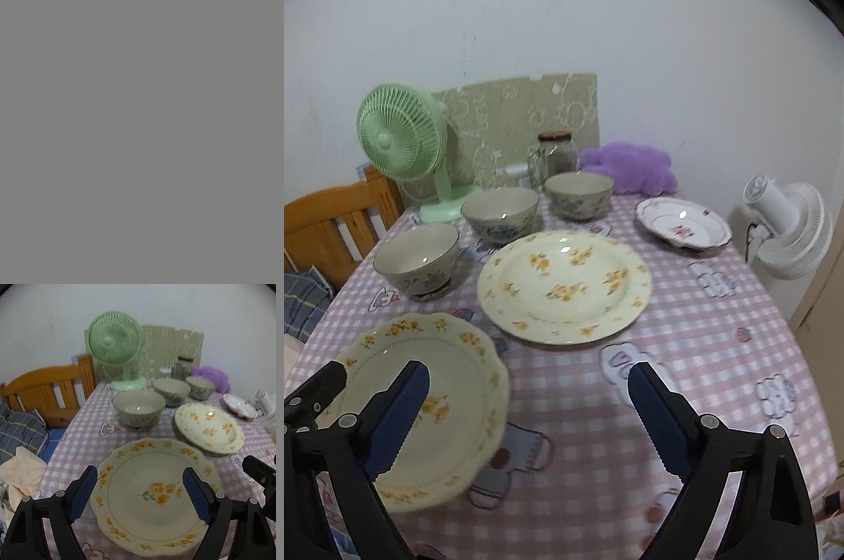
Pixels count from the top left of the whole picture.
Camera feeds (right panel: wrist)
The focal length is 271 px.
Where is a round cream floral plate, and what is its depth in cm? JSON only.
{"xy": [565, 284], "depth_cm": 34.3}
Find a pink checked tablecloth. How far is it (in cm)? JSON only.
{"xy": [705, 323], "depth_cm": 26.9}
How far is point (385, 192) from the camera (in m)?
0.642
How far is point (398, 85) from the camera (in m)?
0.323
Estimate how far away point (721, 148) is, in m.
0.513
